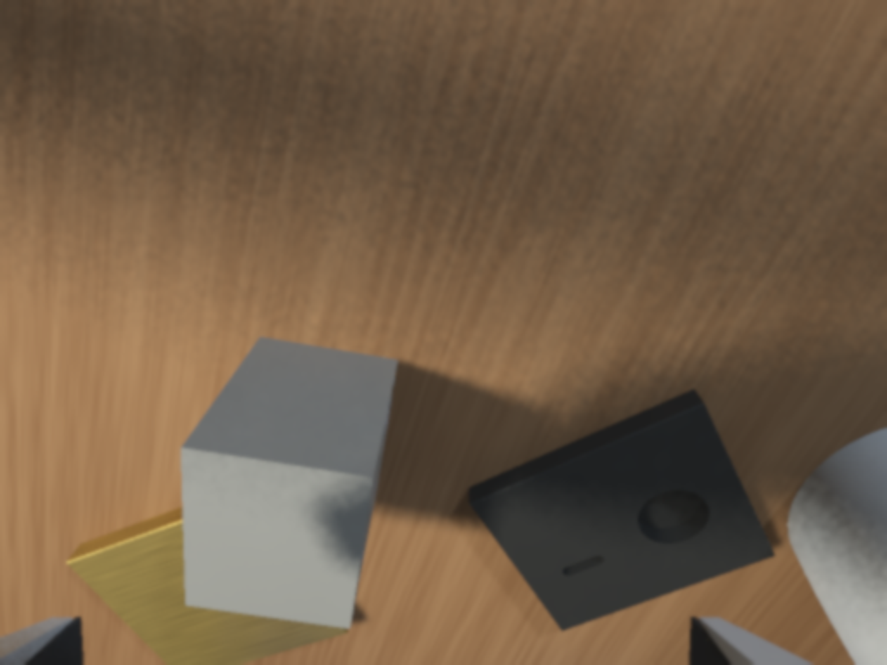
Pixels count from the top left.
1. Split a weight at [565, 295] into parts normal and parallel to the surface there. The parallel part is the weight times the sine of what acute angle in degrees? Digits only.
0
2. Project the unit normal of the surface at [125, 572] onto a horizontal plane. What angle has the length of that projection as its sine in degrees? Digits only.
0
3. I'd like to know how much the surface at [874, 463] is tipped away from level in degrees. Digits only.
84
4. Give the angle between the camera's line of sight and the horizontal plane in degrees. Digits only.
64
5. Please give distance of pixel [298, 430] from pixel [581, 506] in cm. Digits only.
11
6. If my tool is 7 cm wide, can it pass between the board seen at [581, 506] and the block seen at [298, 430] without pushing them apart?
No
